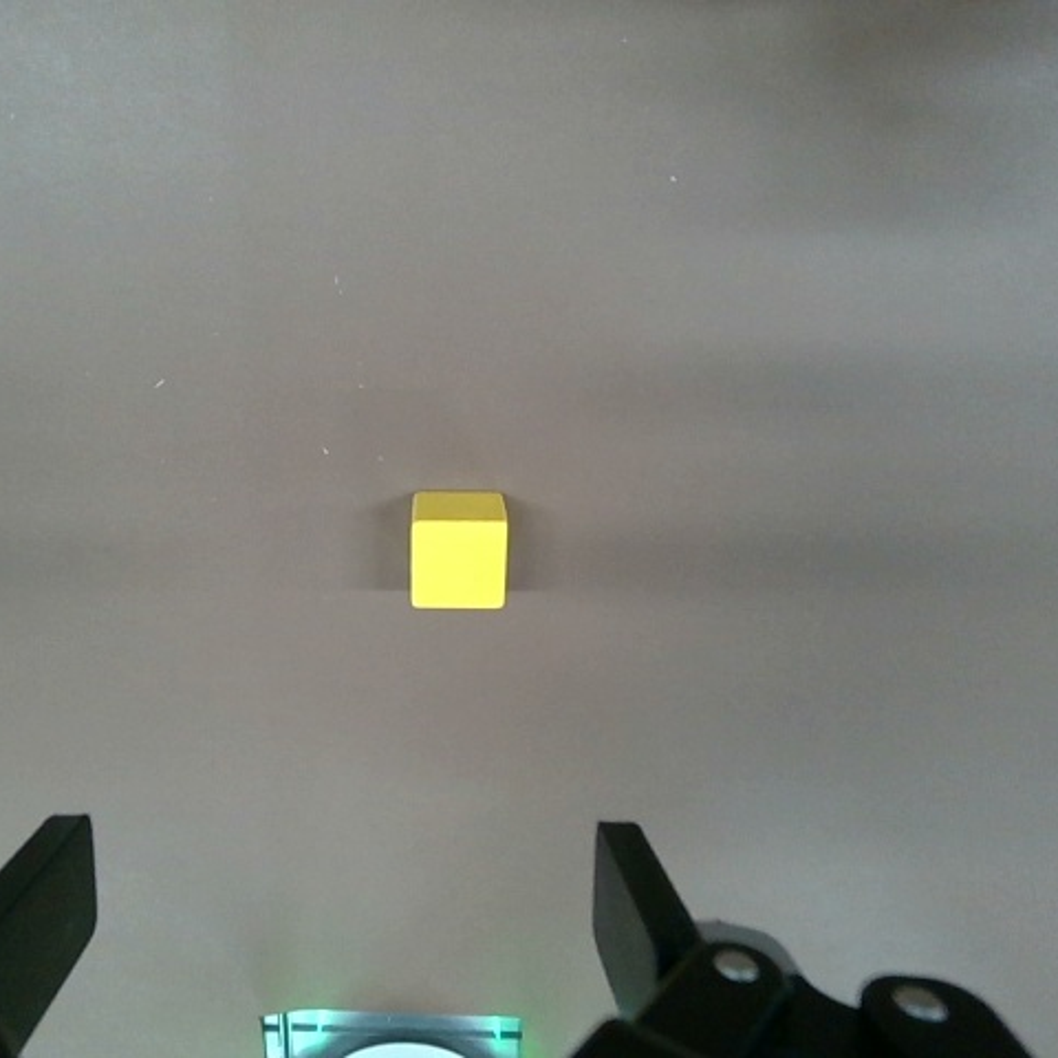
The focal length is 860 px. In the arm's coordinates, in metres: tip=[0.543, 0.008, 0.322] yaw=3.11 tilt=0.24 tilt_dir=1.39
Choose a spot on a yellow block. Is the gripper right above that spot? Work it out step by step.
Yellow block: pixel (459, 527)
Going straight down, the gripper lands at: (402, 437)
Error right in the picture ≈ 0.030 m
Error up in the picture ≈ -0.035 m
Picture right, in the arm's axes = (cos(yaw), sin(yaw)) = (cos(3.11), sin(3.11)) = (-1.000, 0.032)
Picture up, in the arm's axes = (-sin(yaw), cos(yaw)) = (-0.032, -1.000)
Move = error right * picture right + error up * picture up = 0.030 * (-1.000, 0.032) + (-0.035) * (-0.032, -1.000) = (-0.029, 0.036) m
New position = tip + move = (0.543, 0.008) + (-0.029, 0.036) = (0.514, 0.044) m
Distance to move = sqrt((-0.029)^2 + 0.036^2) = 0.046 m
Lined up (within 0.02 m)? 0.046 >= 0.02, so no
